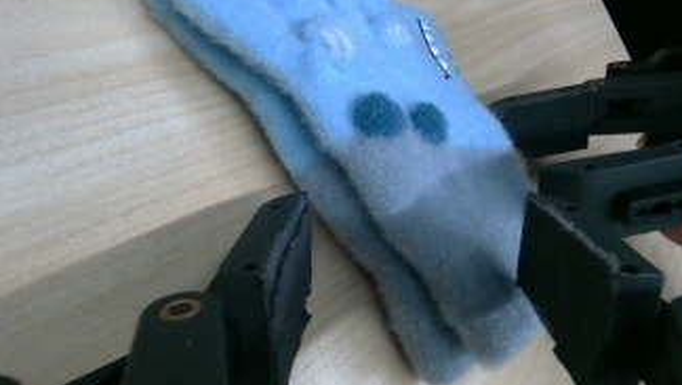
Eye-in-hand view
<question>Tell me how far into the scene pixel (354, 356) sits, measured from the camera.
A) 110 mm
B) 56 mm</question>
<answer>A</answer>
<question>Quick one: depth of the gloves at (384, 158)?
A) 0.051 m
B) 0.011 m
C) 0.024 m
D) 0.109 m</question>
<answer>D</answer>
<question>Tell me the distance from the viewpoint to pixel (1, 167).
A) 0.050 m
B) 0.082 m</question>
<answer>B</answer>
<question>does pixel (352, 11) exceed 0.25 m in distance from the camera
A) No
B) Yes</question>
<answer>A</answer>
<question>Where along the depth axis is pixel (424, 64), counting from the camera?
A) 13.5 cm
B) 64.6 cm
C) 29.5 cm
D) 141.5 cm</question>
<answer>A</answer>
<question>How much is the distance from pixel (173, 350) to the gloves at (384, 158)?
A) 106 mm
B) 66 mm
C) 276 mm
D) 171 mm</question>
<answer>B</answer>
